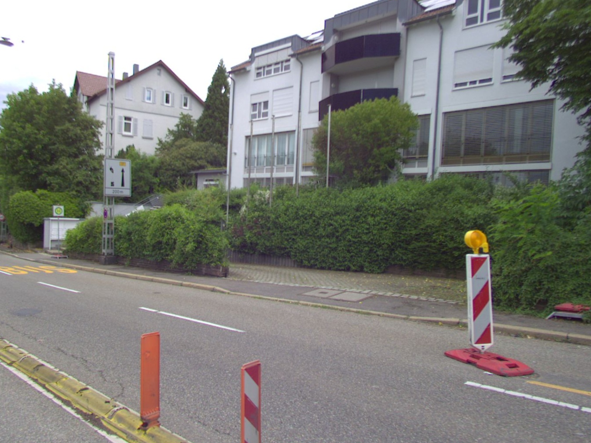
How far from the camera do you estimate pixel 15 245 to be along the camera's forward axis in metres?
34.1

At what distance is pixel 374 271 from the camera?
1592 centimetres

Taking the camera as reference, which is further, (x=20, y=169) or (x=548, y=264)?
(x=20, y=169)

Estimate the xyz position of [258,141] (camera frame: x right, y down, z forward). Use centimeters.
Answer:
(-264, -549, 3075)

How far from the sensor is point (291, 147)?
2876 centimetres

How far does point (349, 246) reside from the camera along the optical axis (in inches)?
641

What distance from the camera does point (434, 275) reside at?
14.8 metres

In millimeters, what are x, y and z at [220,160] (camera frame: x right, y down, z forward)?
(-6669, -5263, 38447)

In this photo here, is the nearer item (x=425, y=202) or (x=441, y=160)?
(x=425, y=202)

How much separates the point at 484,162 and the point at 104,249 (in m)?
18.0

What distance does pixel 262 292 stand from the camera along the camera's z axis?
1136 centimetres

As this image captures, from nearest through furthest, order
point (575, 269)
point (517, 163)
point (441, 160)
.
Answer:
point (575, 269) < point (517, 163) < point (441, 160)

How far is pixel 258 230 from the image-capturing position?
19544mm

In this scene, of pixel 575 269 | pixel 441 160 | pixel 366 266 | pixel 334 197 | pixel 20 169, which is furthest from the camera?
pixel 20 169

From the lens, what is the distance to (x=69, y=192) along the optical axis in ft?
101

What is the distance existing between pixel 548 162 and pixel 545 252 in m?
13.2

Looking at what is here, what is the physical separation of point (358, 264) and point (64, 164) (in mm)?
25193

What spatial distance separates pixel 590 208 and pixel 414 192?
5.69 meters

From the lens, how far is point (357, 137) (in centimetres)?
1746

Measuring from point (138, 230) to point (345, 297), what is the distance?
10125 mm

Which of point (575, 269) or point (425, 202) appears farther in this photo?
point (425, 202)

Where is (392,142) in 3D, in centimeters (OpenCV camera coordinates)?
(380, -307, 1821)

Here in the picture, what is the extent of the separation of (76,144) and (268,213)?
21451mm
